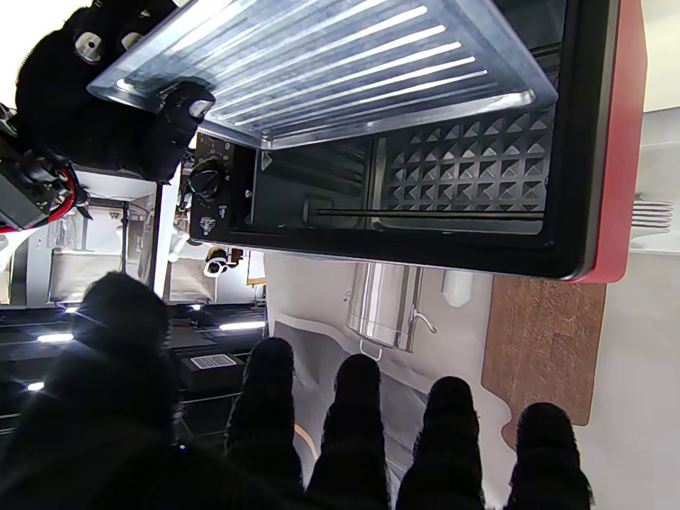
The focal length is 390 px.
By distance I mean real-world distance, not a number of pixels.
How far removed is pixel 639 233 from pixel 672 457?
24.4cm

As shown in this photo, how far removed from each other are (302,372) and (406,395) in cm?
39.2

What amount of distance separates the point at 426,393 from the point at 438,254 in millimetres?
518

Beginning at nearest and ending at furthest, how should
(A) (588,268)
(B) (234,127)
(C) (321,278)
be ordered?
(A) (588,268) → (B) (234,127) → (C) (321,278)

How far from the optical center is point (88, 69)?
0.784 ft

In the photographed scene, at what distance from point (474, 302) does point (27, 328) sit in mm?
4685

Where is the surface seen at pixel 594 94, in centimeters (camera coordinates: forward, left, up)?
(15.0, -10.3, 6.5)

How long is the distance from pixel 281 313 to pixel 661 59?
38.30 inches

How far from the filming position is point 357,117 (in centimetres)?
25.3

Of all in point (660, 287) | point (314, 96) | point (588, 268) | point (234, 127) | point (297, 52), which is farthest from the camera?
point (660, 287)

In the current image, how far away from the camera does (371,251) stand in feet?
0.74

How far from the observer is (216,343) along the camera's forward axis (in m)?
4.47

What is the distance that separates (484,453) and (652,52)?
536mm

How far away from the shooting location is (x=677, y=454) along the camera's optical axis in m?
0.38

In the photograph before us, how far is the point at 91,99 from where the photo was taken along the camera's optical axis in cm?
24.7

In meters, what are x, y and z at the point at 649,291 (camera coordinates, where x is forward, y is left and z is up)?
(0.408, -0.345, -0.041)

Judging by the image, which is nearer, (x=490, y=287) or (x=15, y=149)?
(x=15, y=149)

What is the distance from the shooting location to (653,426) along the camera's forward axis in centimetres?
39.9

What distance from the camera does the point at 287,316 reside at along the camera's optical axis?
3.581 feet

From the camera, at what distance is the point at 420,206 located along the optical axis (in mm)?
395

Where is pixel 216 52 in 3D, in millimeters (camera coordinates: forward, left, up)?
(188, 58, 96)

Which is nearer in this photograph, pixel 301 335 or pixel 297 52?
pixel 297 52

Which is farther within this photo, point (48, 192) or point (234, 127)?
point (234, 127)
